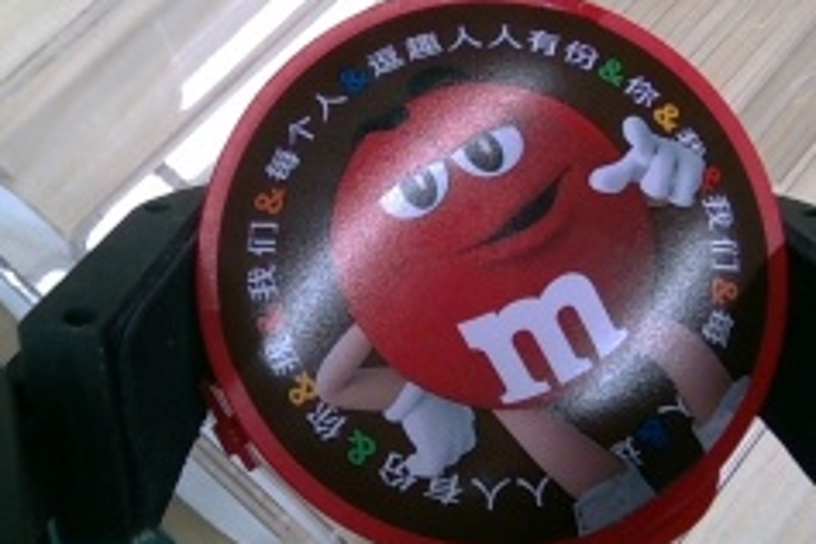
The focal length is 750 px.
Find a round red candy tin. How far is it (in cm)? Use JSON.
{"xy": [494, 259], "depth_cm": 7.1}
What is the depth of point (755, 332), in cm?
7.4
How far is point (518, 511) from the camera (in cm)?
6.8
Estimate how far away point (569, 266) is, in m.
0.071
